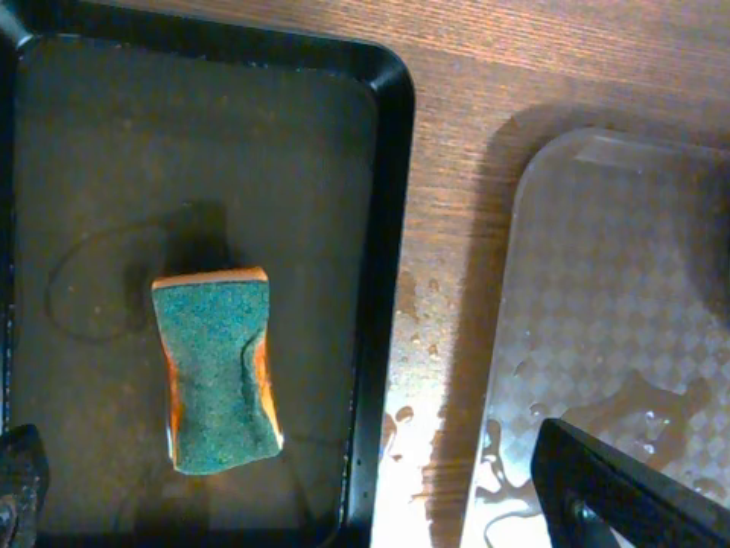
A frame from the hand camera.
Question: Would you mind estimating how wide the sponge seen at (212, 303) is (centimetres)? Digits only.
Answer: 4.5

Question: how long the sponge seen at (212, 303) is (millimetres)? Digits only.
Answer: 93

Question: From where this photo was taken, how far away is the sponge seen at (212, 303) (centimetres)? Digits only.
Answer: 22.3

